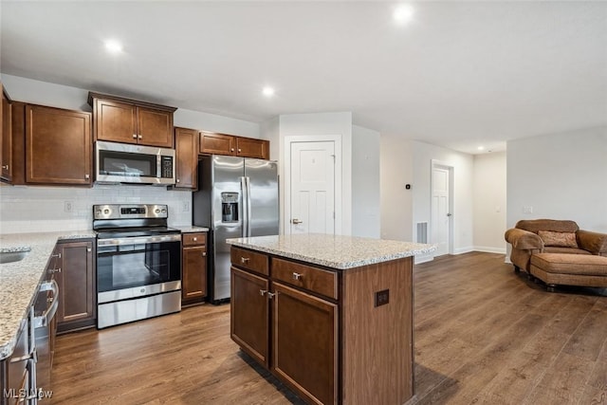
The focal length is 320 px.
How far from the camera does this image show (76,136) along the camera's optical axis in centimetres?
312

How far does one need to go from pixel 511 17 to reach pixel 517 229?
4.49 m

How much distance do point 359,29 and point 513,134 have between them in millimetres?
4732

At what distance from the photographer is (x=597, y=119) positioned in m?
4.75

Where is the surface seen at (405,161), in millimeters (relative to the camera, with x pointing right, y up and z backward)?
(2011, 805, -6258)

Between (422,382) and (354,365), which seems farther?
(422,382)

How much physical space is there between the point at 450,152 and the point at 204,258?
19.8 ft

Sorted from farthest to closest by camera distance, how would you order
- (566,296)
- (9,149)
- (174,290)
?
1. (566,296)
2. (174,290)
3. (9,149)

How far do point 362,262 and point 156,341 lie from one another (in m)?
2.16

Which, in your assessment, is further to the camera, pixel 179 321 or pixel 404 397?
pixel 179 321

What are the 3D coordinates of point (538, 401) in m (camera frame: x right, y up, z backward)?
(1.43, -1.21, -1.93)

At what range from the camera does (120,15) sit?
6.91 feet

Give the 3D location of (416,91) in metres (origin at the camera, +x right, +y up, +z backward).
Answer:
(1.25, 1.23, -3.51)

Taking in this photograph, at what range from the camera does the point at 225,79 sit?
3166mm

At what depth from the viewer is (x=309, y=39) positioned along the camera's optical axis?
240 cm

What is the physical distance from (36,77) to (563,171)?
25.0 feet

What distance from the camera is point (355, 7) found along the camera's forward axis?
6.57ft

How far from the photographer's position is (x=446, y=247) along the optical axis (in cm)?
732

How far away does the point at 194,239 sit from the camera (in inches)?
143

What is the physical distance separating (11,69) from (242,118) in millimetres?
2447

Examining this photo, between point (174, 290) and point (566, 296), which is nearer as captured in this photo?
point (174, 290)

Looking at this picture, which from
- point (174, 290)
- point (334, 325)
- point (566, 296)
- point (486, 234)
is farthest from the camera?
point (486, 234)

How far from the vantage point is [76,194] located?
3389mm
